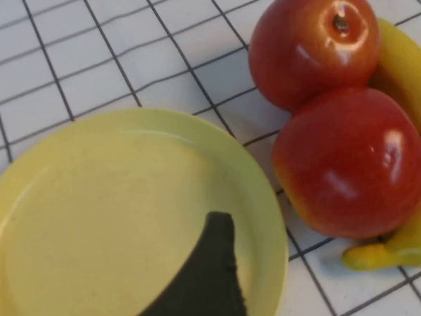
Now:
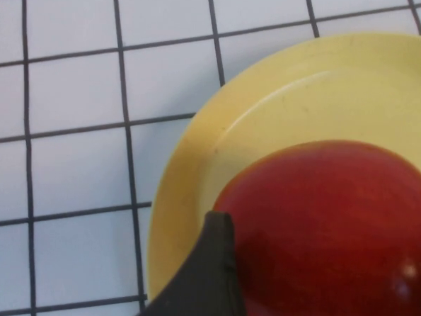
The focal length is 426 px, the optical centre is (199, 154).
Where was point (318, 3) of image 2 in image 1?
[73, 105]
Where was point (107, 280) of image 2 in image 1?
out of view
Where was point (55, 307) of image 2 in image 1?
out of view
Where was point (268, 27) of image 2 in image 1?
[41, 128]
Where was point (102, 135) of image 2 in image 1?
out of view
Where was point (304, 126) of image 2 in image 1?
[74, 185]
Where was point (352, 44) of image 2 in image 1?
[91, 124]
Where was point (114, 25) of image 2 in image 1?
out of view
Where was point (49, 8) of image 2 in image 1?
out of view
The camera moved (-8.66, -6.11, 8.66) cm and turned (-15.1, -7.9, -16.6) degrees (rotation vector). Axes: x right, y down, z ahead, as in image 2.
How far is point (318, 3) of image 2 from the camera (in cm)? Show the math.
Same point in image 1: (73, 105)
Lens distortion: small
Corrected for the turn = (73, 105) rotated by (15.1, 7.9, 16.6) degrees = (164, -39)
Disparity in x = 164 - 318 = -154 px
Pixels from centre = 164 - 199 = -35 px
Depth = (focal length * move right - pixels from centre * move ahead) / disparity = (426 * (-8.66) - (-35) * 8.66) / (-154) = (-3689.16 - (-303.1)) / (-154) = -3386.06 / (-154) = 22.0 cm
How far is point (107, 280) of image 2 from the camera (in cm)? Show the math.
Same point in image 1: out of view, so can't triangulate
Estimated depth: about 19.9 cm
